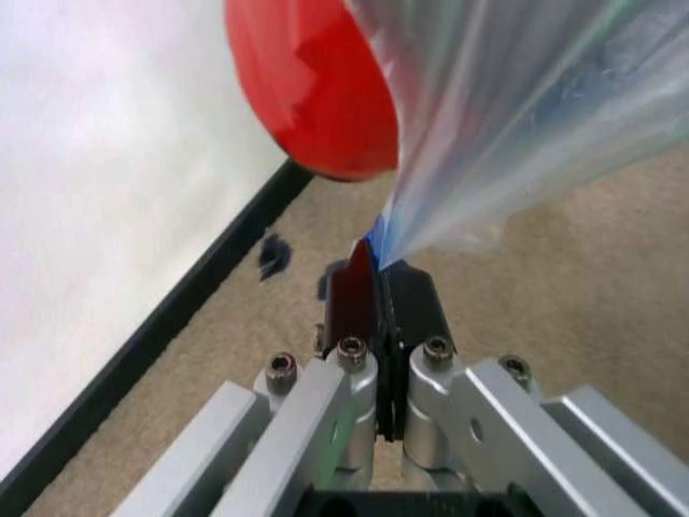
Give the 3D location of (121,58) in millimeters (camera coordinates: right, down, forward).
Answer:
(-206, -142, 322)

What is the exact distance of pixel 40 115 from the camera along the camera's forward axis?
0.302 metres

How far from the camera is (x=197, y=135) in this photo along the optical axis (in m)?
0.401

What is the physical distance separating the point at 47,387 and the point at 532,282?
0.580 m

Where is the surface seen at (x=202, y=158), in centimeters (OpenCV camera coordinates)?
(-16.8, -9.3, 41.9)

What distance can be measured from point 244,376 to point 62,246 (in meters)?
0.224

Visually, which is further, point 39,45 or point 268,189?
point 268,189

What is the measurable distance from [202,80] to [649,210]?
52.0 centimetres

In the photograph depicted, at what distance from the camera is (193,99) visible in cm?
38.1

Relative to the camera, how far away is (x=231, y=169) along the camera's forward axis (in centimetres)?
45.0

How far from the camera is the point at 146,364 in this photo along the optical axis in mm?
483

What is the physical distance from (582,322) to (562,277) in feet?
0.145

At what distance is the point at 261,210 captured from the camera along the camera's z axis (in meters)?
0.505

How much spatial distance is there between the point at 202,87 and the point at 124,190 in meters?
0.119

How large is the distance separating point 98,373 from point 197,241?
0.582 feet

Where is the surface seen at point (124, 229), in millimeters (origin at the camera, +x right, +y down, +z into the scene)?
(-246, -27, 392)

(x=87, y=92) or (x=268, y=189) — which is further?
(x=268, y=189)

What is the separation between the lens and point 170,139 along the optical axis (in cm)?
38.3

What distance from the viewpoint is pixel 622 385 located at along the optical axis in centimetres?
34.1

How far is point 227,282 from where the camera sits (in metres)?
0.509
